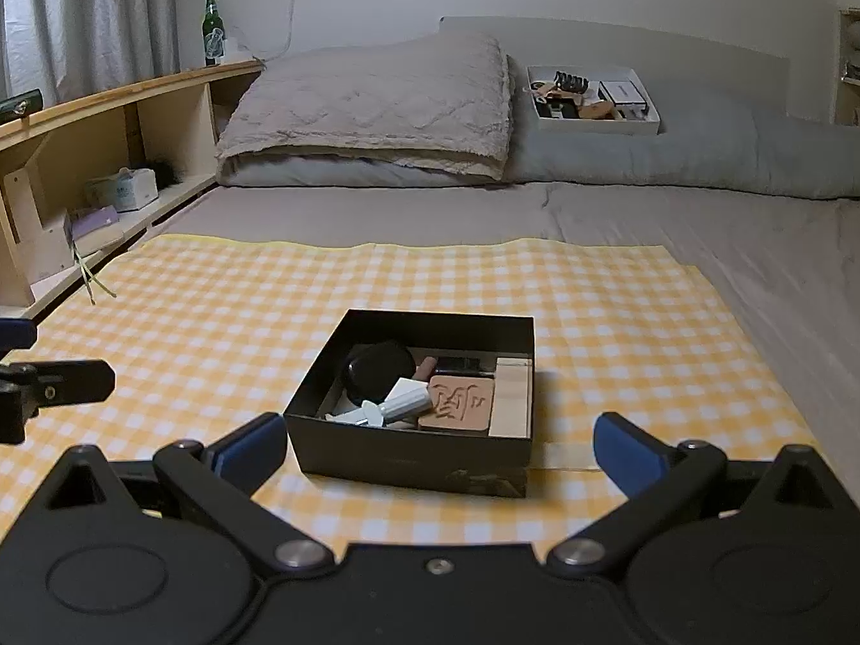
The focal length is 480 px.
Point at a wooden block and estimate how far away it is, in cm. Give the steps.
Location: (512, 397)
Edge pixels: (493, 397), (532, 399)
Span in the image = sqrt((532 - 493)^2 + (399 - 397)^2) = 39 px
Actual span: about 3.7 cm
Depth = focal length * actual span / span in the image = 480 * 3.7 / 39 = 45.5 cm
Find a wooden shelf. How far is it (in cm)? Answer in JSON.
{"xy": [82, 162], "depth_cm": 88.8}
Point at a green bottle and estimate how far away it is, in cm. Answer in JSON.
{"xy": [213, 31], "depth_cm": 121.4}
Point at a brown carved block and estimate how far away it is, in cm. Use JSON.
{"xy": [458, 400], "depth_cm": 44.5}
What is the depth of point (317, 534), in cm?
33.1
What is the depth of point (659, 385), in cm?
47.4
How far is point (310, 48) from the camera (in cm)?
130.5
